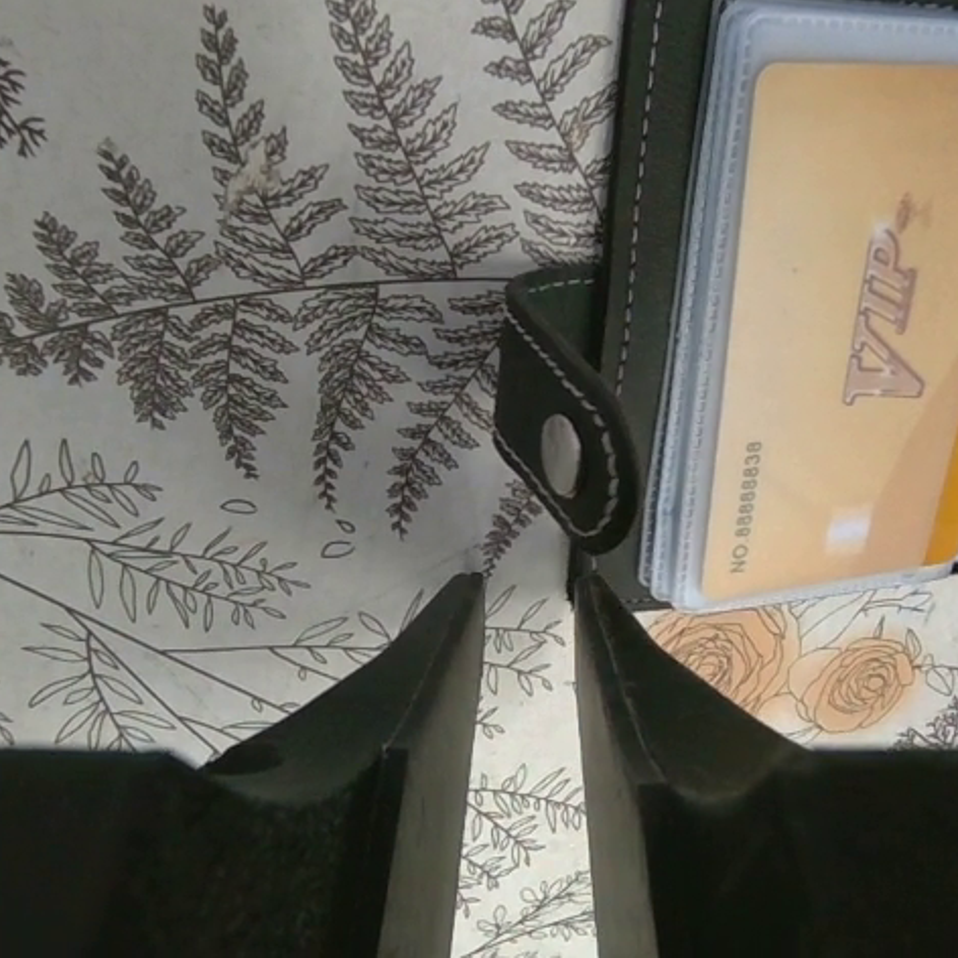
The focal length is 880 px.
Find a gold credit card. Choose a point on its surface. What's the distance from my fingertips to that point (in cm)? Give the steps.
Where the fingertips would meet: at (529, 590), depth ≈ 14.9 cm
Gold credit card: at (906, 155), depth ≈ 12.7 cm
Forward = object depth − fingertip depth = 12.7 − 14.9 = -2.2 cm
Right of the fingertips ≈ 5.5 cm
Down from the fingertips ≈ -6.6 cm
Distance = √(forward² + right² + down²) = √((-2.2)² + 5.5² + (-6.6)²) = 8.9 cm
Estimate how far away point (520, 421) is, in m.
0.113
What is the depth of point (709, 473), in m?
0.142
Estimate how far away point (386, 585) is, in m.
0.145
